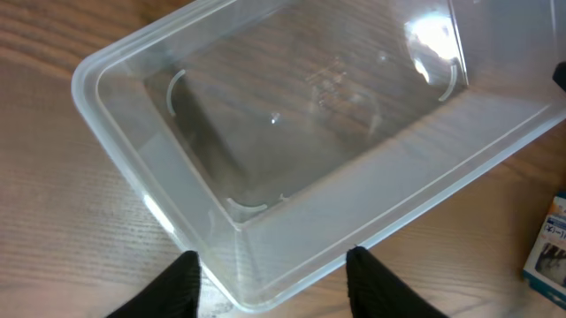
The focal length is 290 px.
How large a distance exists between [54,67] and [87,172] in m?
0.084

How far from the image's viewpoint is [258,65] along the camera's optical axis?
25.4 centimetres

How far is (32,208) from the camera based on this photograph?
9.20 inches

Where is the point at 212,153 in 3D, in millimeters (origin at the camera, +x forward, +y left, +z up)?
(262, 66, 6)

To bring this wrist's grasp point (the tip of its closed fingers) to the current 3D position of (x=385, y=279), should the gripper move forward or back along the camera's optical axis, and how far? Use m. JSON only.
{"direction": "back", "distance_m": 0.025}

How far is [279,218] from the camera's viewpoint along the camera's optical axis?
0.283 metres

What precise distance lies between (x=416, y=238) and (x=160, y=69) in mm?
337

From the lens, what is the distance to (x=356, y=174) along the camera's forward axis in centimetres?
29.3

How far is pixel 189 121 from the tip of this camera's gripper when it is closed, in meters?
0.188

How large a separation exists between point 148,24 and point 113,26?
0.082ft

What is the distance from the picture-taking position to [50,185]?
0.233 m

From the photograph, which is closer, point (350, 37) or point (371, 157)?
point (350, 37)

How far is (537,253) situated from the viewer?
1.305 ft

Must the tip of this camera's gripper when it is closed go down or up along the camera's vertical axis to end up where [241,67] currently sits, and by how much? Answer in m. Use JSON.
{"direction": "up", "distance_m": 0.114}

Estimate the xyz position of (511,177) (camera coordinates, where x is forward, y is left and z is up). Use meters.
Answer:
(0.371, -0.295, -0.023)

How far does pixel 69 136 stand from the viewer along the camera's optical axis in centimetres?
22.8

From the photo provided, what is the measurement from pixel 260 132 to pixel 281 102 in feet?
0.112

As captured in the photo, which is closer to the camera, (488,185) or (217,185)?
(217,185)

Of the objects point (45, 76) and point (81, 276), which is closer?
point (45, 76)

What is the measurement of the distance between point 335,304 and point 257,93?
0.264 metres

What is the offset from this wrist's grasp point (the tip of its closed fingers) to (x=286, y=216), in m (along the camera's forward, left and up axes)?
(0.187, -0.001, -0.022)

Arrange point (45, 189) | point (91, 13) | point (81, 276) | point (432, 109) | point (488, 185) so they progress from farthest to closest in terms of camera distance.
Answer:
point (488, 185)
point (432, 109)
point (81, 276)
point (45, 189)
point (91, 13)

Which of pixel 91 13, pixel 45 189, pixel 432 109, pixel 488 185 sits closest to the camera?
pixel 91 13

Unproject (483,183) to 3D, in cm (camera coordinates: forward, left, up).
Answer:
(36.1, -25.1, -3.0)

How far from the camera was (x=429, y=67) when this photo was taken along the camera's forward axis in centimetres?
29.9

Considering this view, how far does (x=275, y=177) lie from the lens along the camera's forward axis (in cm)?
28.4

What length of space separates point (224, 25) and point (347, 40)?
0.371 feet
